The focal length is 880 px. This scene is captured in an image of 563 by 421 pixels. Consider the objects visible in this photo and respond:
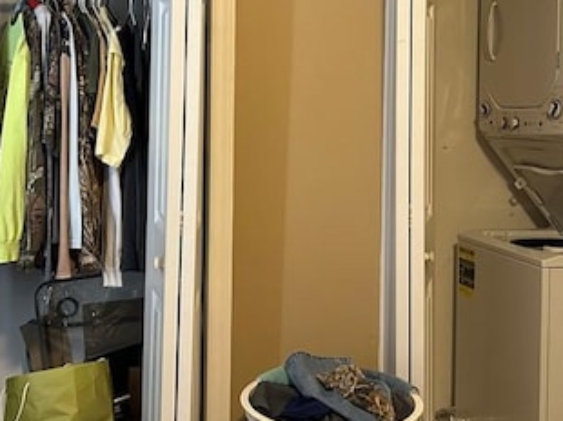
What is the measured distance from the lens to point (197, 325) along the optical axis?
2413 mm

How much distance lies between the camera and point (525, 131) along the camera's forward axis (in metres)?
3.06

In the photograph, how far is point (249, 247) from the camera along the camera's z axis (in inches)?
98.3

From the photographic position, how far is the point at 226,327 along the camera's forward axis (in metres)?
2.47

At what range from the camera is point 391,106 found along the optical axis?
2490 millimetres

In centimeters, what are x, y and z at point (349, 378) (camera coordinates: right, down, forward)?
(17, 42, 226)

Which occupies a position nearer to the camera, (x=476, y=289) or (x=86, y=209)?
(x=86, y=209)

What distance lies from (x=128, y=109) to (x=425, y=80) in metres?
0.95

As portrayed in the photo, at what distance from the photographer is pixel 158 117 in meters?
2.37

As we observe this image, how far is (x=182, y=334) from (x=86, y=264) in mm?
675

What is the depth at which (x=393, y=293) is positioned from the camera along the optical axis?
2.56 metres

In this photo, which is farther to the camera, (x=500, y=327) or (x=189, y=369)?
(x=500, y=327)

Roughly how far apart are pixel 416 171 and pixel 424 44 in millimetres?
340

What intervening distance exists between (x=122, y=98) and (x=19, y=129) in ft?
1.08

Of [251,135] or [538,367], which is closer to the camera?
[251,135]

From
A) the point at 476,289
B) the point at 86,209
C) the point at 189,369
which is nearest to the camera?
the point at 189,369

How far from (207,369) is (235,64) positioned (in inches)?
33.5

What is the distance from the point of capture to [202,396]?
8.33 ft

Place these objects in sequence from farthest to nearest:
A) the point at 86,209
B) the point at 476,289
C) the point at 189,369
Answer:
1. the point at 476,289
2. the point at 86,209
3. the point at 189,369

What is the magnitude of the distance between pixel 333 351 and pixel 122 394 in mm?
859

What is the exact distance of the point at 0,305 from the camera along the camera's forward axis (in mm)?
3326

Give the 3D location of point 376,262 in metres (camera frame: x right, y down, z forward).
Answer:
(0.28, 0.15, 2.57)

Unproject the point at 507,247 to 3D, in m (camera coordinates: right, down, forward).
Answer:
(0.78, 0.13, 3.07)
